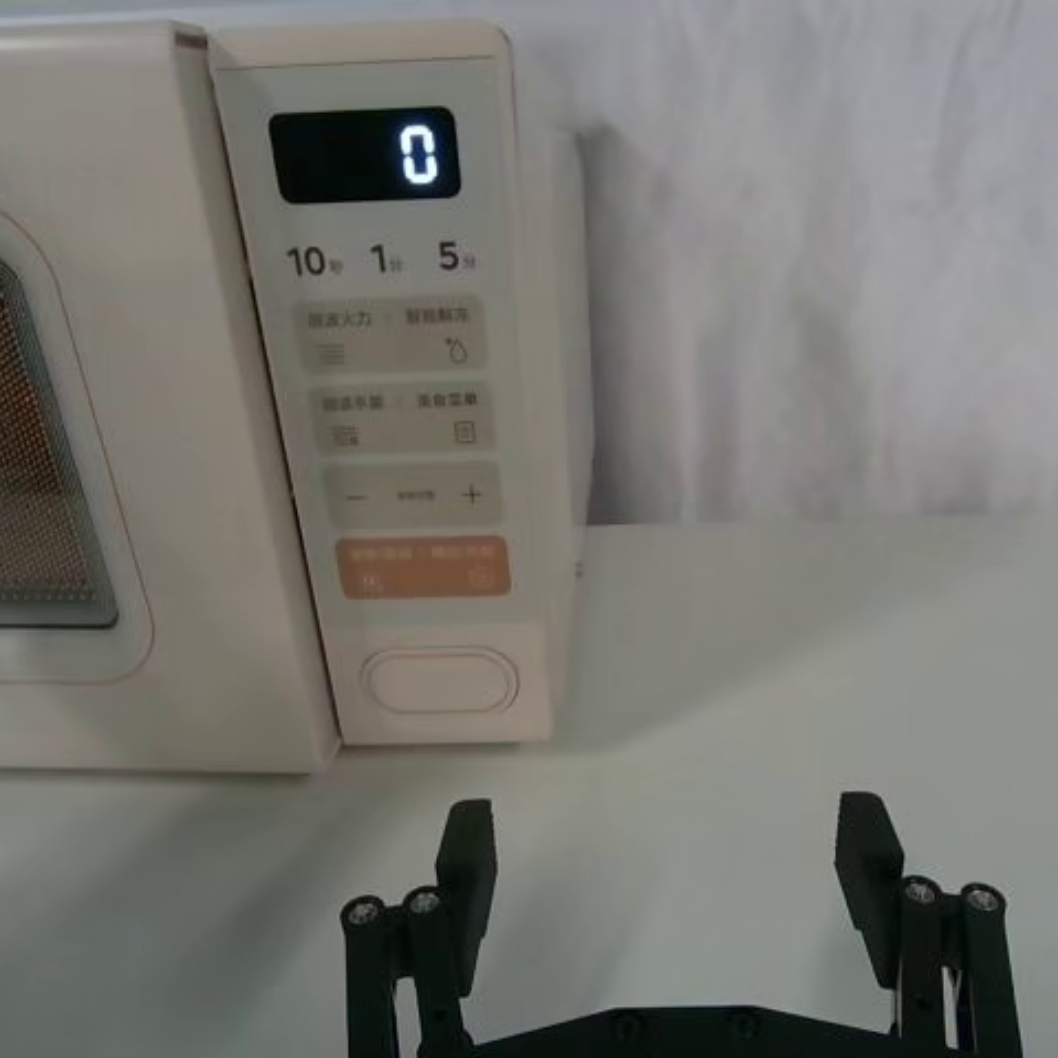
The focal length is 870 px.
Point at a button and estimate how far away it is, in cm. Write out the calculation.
Pixel: (444, 682)
Opposite edges: (366, 681), (516, 681)
Size in the image = 516 - 366 = 150 px
True size ≈ 5.4 cm
Distance = focal length · true size / size in the image = 870 · 5.4 / 150 = 31.3 cm
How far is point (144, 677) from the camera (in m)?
0.316
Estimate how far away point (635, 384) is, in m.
0.580
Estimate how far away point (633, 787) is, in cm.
32.3
